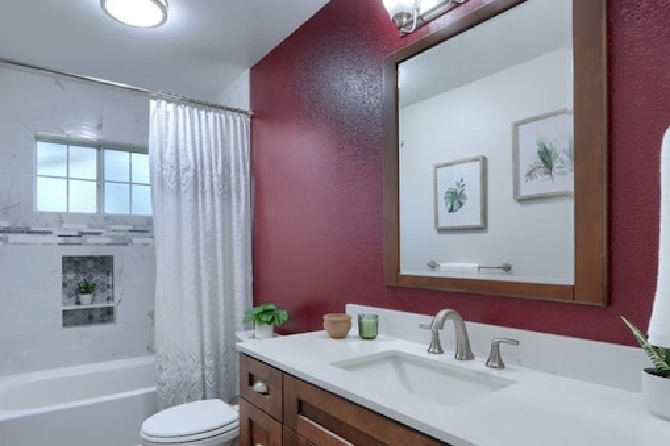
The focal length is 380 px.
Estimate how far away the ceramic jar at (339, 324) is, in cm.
158.1
